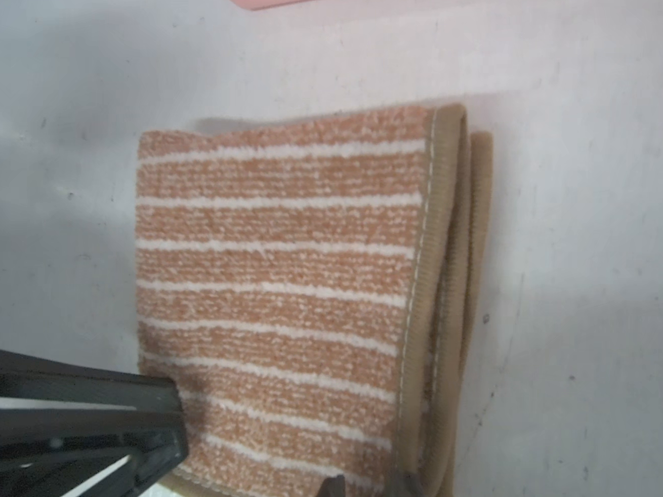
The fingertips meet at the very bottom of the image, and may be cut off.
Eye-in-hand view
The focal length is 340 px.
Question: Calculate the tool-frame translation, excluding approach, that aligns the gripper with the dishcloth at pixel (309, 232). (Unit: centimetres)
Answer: In the end effector's frame, pointing the fingers straight at the dishcloth at pixel (309, 232) calls for a shift of 1.1 centimetres to the left and 5.3 centimetres up.

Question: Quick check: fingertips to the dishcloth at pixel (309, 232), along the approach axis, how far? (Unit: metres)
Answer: The dishcloth at pixel (309, 232) is 0.044 metres ahead.

